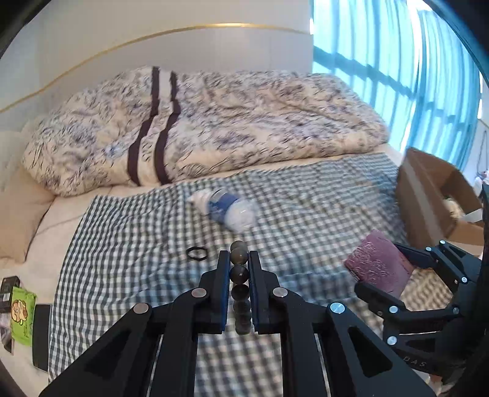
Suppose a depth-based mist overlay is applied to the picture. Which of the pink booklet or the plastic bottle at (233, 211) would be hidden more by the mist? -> the plastic bottle
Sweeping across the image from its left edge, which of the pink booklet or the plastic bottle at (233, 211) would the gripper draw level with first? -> the plastic bottle
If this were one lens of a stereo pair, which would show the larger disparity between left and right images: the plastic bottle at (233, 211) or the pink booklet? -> the pink booklet
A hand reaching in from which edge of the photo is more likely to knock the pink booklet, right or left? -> right
